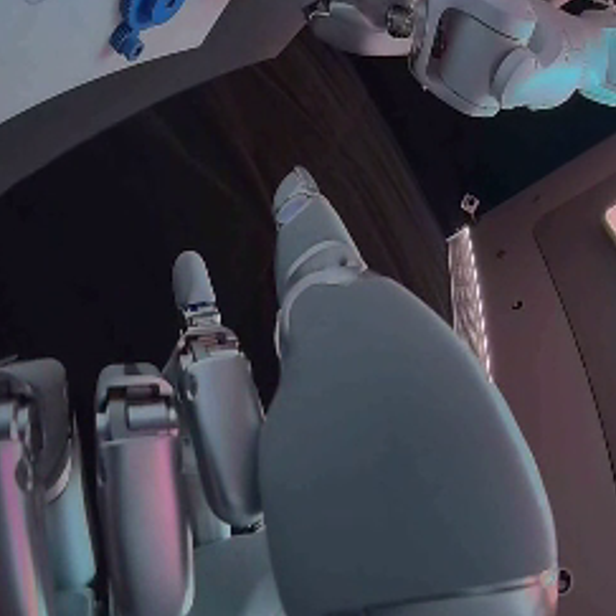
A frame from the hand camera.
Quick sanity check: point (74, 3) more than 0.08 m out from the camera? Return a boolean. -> True
